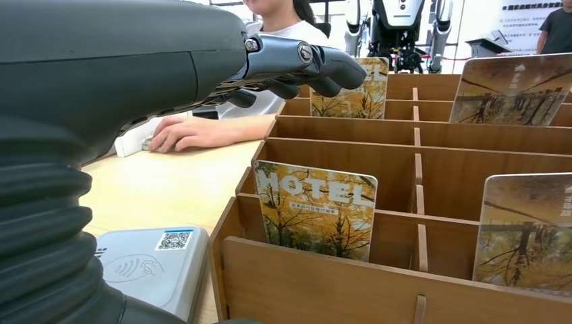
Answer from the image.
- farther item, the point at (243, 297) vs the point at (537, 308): the point at (243, 297)
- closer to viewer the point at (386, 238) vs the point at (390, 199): the point at (386, 238)
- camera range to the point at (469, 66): 16 centimeters
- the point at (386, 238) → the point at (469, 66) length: 11 centimeters
